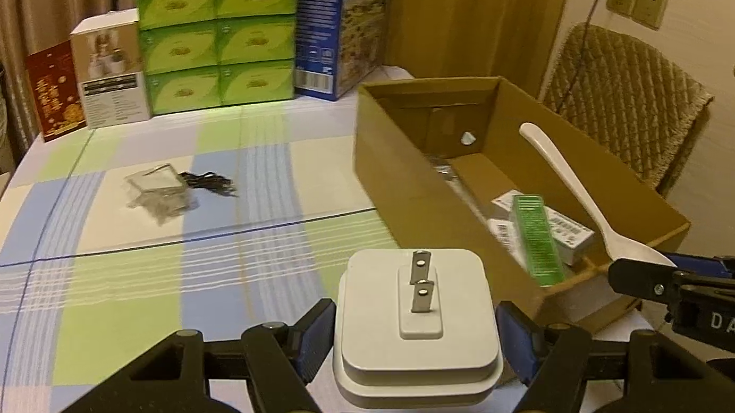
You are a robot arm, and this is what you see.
Is the right half of the image free of the wall socket at pixel (651, 4)?
[a] no
[b] yes
a
Which side of the wall socket at pixel (651, 4), right or left as the camera sees it, would you poke so that it slides farther from the square white plug adapter at pixel (417, 337)?
[a] right
[b] left
b
